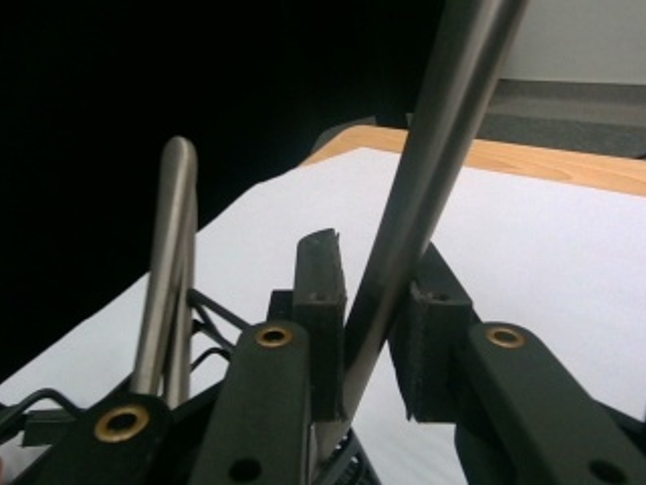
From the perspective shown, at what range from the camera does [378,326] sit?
85mm

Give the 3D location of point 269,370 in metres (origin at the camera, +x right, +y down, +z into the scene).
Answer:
(-0.008, 0.018, 0.063)

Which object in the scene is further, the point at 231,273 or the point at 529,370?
the point at 231,273

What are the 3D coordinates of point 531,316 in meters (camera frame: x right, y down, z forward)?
(0.129, 0.046, 0.270)

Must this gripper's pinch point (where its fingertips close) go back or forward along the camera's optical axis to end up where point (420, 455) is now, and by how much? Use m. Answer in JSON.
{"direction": "forward", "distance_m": 0.116}

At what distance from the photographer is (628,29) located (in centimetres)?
139.9

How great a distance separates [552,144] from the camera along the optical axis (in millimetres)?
1472

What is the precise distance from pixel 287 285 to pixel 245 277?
0.152 ft

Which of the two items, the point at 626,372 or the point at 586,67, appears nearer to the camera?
the point at 626,372

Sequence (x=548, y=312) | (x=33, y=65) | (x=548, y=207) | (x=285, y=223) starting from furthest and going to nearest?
1. (x=33, y=65)
2. (x=285, y=223)
3. (x=548, y=207)
4. (x=548, y=312)

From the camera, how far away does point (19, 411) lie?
0.278 metres

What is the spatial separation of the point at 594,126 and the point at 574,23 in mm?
360

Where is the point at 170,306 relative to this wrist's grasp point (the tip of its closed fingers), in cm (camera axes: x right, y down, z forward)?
(-6.1, 1.5, 3.7)

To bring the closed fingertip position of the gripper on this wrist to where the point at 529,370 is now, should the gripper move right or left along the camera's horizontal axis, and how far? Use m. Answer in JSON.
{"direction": "right", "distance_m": 0.020}

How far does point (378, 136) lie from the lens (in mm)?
546

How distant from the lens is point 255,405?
57 millimetres

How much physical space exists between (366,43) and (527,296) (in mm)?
1337

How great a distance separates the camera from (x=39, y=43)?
889 millimetres

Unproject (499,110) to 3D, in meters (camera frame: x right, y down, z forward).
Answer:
(0.709, -0.531, 1.754)

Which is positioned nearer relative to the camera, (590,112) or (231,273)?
(231,273)

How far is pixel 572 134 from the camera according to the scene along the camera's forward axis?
1484 mm

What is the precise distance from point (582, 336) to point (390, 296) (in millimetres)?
222

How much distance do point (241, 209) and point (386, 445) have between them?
30.0 cm

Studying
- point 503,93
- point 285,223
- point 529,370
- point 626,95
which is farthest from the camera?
point 503,93

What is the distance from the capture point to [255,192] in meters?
0.486

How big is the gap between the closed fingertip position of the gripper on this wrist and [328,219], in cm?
29.9

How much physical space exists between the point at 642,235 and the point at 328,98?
4.352 ft
